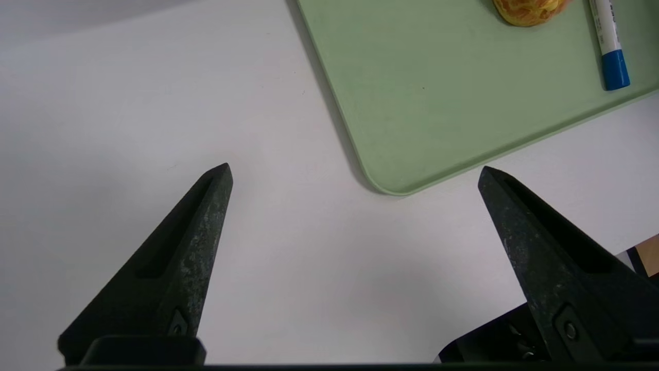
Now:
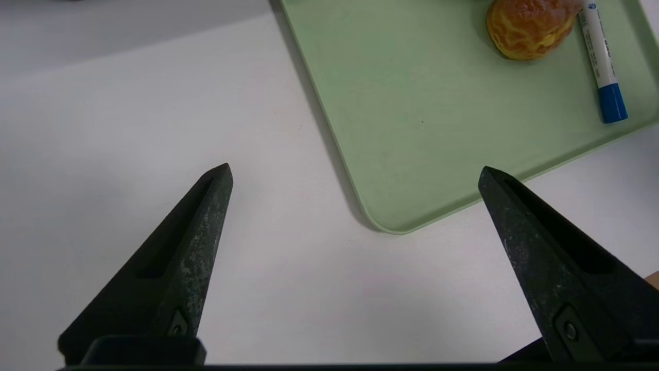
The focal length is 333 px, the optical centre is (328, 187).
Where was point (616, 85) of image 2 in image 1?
[619, 52]
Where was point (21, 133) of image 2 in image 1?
[39, 100]
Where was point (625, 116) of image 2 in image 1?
[628, 83]
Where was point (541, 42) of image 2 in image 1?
[544, 6]
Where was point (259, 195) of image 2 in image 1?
[266, 159]
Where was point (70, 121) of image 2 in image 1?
[85, 88]
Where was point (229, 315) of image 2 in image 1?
[240, 273]
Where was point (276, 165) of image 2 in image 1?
[282, 130]
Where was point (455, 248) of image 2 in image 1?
[457, 211]
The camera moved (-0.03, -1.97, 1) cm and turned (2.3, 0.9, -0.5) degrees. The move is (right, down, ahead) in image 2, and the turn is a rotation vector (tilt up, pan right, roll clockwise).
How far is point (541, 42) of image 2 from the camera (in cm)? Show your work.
Same point in image 1: (544, 6)
Lens distortion: small
Corrected for the turn = (544, 6) rotated by (-2.3, -0.9, 0.5) degrees = (534, 26)
Shift in y = 26 - 42 = -16 px
Pixels from centre = 26 - 187 = -161 px
Depth = (focal length * move down - pixels from centre * move ahead) / shift = (333 * (-1.97) - (-161) * 1) / (-16) = (-656.01 - (-161)) / (-16) = -495.01 / (-16) = 30.9 cm
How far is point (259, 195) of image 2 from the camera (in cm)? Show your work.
Same point in image 1: (266, 159)
Lens distortion: small
Corrected for the turn = (266, 159) rotated by (-2.3, -0.9, 0.5) degrees = (261, 172)
Shift in y = 172 - 195 = -23 px
Pixels from centre = 172 - 187 = -15 px
Depth = (focal length * move down - pixels from centre * move ahead) / shift = (333 * (-1.97) - (-15) * 1) / (-23) = (-656.01 - (-15)) / (-23) = -641.01 / (-23) = 27.9 cm
